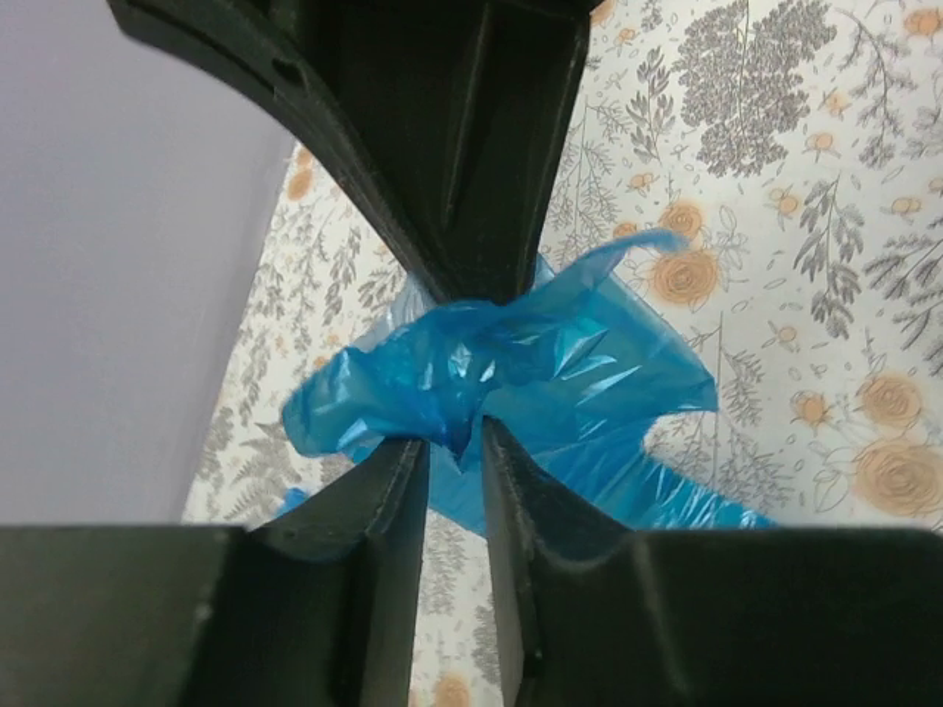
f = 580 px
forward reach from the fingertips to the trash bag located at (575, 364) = 0.5 in
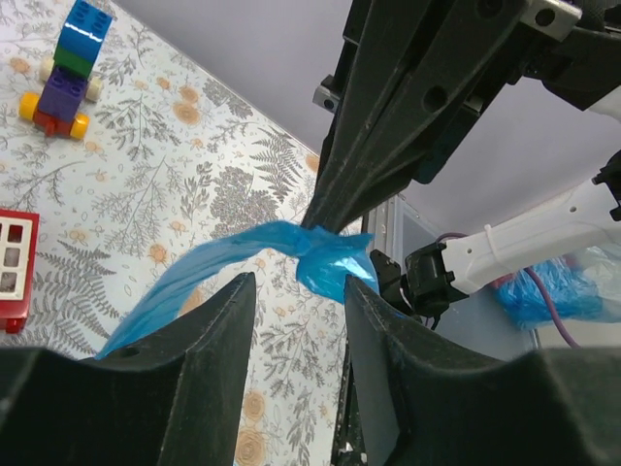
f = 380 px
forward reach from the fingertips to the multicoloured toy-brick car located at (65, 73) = 10.9 in
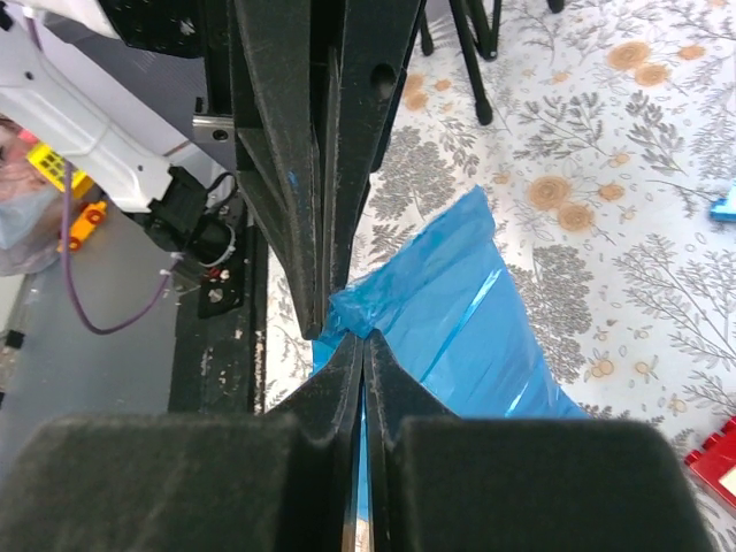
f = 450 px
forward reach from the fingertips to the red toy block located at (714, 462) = 0.3 in
